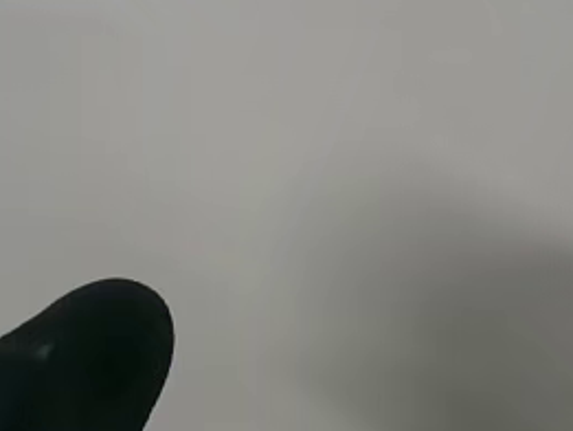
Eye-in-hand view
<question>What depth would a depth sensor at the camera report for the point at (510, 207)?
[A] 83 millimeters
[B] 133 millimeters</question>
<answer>[B] 133 millimeters</answer>
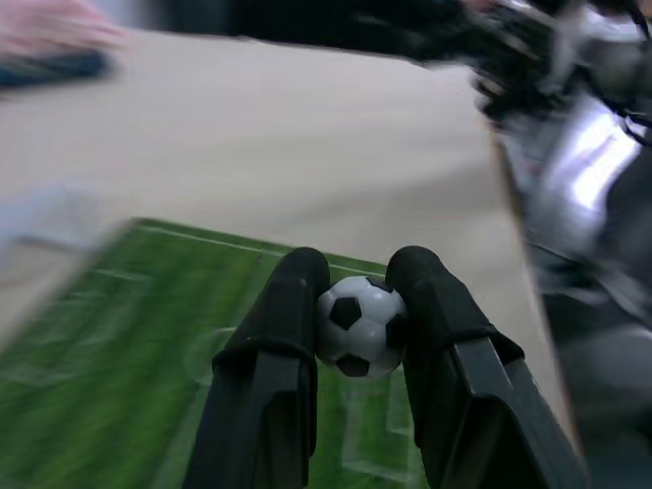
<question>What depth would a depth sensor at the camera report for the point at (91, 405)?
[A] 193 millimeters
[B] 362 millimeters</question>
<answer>[A] 193 millimeters</answer>
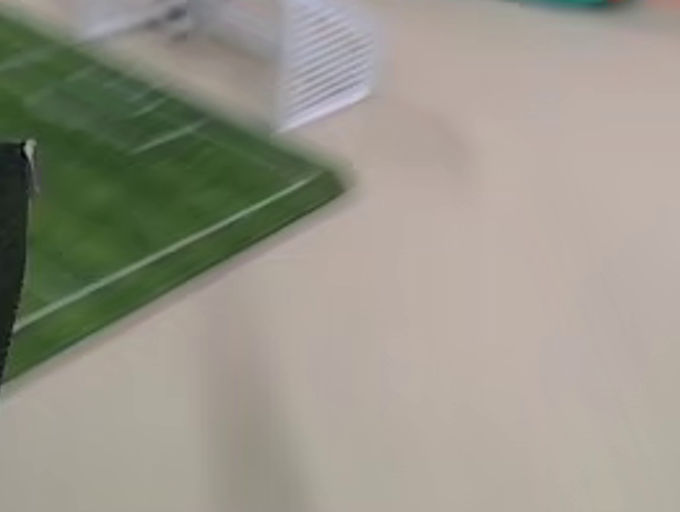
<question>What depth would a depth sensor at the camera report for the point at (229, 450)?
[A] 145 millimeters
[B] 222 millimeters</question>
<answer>[B] 222 millimeters</answer>
